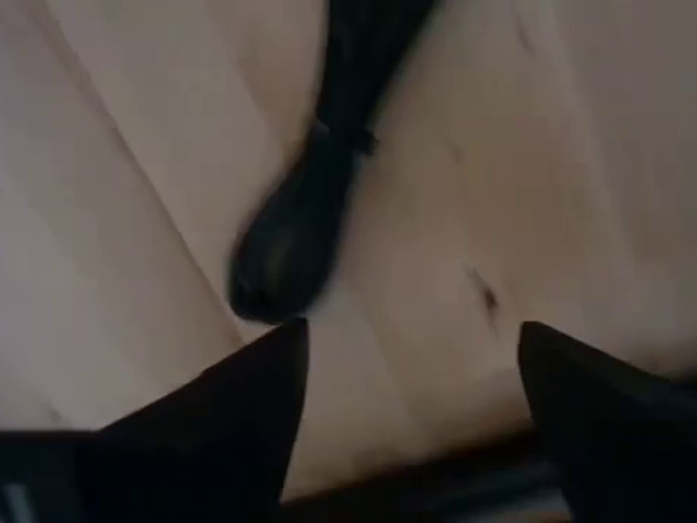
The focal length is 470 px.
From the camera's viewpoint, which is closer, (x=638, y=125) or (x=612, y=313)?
(x=638, y=125)

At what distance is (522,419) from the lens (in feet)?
0.63

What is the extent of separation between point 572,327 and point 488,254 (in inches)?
1.78

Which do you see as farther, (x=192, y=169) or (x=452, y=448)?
(x=452, y=448)

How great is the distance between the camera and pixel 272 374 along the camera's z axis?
79 millimetres

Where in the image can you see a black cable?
(305, 218)

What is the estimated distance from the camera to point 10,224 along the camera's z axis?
186mm

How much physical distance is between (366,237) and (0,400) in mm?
174

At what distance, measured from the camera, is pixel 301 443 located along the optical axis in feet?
0.68

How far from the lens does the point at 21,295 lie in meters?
0.19

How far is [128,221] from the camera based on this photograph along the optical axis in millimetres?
182

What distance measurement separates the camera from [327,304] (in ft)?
0.60

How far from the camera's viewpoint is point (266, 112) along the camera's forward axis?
6.45 inches

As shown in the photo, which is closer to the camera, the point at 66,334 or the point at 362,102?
the point at 362,102

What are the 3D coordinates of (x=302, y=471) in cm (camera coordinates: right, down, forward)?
(-2.0, 9.4, 21.0)

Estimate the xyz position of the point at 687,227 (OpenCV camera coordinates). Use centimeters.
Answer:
(12.2, -1.2, 16.0)

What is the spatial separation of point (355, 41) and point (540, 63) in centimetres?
6.1

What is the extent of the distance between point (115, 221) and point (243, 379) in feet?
0.44
